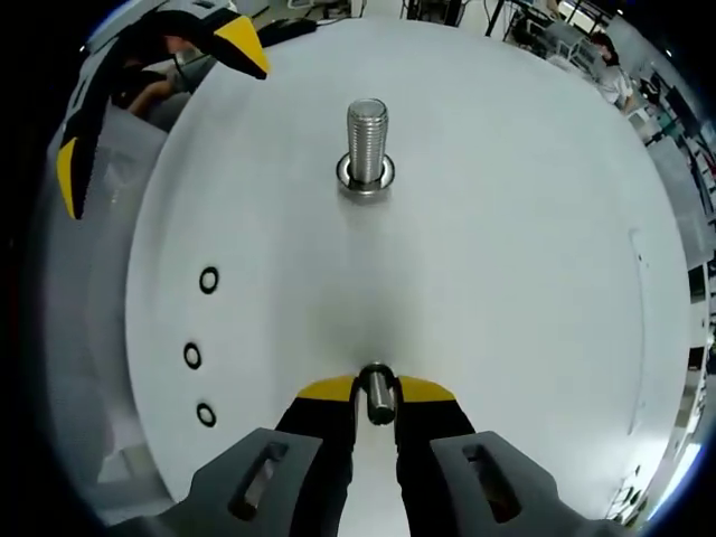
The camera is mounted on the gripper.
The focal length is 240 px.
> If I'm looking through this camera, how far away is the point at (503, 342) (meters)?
0.129 meters.
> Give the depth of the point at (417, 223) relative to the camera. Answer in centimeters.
14.5 centimeters.
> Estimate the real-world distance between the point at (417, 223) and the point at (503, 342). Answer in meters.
0.096 meters.
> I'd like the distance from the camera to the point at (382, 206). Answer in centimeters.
14.7 centimeters.
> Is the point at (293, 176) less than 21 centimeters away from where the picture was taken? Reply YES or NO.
YES.
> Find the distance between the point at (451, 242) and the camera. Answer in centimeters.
14.3 centimeters.
